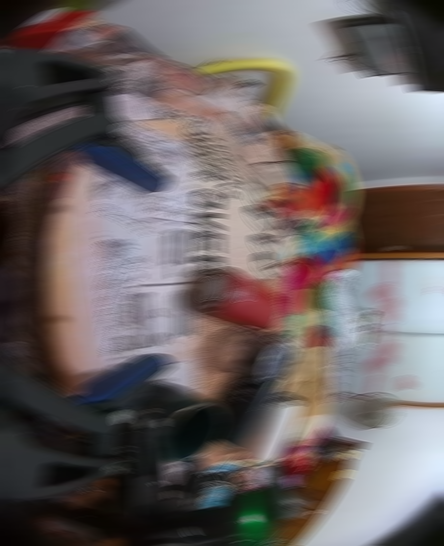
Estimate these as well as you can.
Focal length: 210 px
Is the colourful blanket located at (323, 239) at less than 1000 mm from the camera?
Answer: Yes
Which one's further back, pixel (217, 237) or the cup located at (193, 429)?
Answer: Pixel (217, 237)
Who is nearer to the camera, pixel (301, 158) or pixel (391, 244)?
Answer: Pixel (301, 158)
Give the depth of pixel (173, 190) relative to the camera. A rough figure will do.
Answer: Roughly 242 mm
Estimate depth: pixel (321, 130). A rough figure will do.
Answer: Roughly 1267 mm
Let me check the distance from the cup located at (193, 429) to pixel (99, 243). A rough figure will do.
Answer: Roughly 210 mm
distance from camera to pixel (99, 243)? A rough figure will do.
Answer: Roughly 181 mm
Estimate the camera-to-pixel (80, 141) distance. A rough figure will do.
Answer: Roughly 46 mm
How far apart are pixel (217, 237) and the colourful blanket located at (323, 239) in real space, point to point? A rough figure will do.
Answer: Roughly 682 mm
